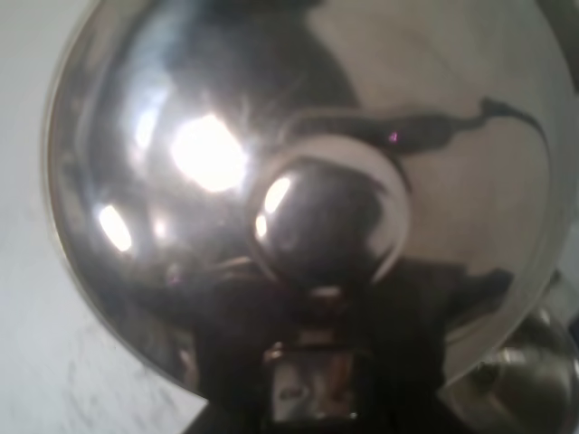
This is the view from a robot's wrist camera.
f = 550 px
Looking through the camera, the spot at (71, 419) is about twenty-five centimetres away.
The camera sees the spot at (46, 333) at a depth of twenty-five centimetres.
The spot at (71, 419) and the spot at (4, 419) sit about three centimetres from each other.
